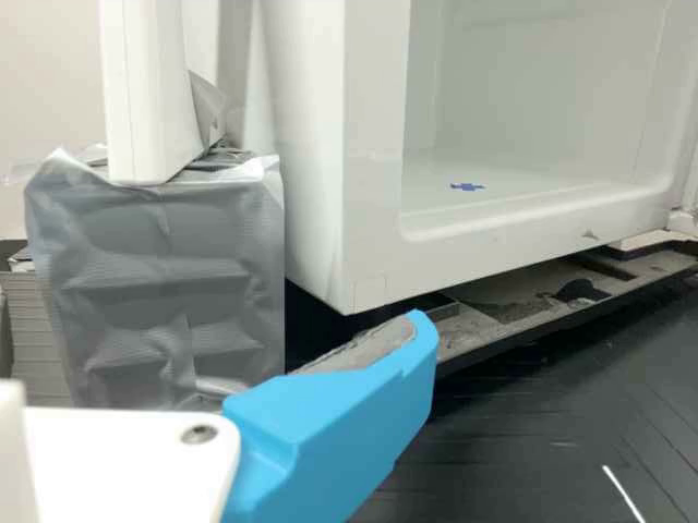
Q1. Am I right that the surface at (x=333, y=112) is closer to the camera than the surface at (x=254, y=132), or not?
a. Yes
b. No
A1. a

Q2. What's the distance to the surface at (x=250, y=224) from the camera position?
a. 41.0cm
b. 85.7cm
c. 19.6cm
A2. c

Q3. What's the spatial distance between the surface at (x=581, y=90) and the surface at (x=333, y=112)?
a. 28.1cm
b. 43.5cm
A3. a

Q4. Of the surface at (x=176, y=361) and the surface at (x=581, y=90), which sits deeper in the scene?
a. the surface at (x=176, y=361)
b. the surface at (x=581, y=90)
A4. b

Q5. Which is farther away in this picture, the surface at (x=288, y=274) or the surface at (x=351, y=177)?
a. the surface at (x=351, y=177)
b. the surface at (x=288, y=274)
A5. b

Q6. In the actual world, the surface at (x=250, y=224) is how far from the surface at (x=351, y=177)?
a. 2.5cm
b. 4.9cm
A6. b

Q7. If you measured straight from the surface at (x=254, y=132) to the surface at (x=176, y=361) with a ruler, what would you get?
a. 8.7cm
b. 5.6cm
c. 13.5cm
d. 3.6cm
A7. c

